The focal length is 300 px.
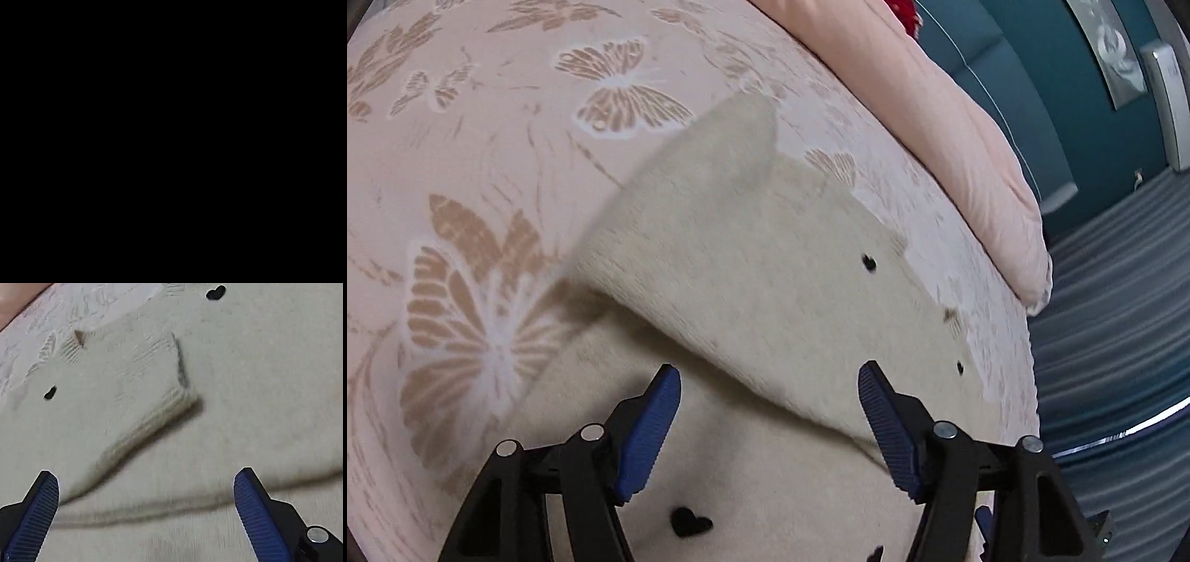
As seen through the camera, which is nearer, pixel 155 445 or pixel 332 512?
pixel 332 512

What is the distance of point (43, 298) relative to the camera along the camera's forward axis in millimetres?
647

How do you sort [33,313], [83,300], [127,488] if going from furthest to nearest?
[33,313] → [83,300] → [127,488]

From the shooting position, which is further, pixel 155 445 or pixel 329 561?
pixel 155 445

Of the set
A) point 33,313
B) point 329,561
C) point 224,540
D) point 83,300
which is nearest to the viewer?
point 329,561

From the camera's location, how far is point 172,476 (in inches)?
8.02

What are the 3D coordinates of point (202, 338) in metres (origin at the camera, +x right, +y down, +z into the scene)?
(0.027, -0.072, 0.255)

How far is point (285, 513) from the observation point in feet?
0.292

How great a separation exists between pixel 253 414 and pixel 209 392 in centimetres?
4.2

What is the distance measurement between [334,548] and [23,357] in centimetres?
56.9

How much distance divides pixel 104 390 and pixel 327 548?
0.253 m

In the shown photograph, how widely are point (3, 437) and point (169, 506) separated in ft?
0.966

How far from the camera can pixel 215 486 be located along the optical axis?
183mm

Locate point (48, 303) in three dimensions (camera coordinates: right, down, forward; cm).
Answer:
(-26.8, -25.9, 59.1)

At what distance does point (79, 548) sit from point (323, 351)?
0.231 m

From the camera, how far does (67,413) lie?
1.018ft

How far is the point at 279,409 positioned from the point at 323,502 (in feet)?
0.213

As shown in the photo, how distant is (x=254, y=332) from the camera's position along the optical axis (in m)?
0.224

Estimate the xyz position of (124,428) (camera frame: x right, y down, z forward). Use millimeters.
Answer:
(-37, 5, 237)

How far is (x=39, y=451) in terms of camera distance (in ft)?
1.000

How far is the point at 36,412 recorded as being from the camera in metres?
0.352

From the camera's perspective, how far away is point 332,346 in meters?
0.170

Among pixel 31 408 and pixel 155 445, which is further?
pixel 31 408
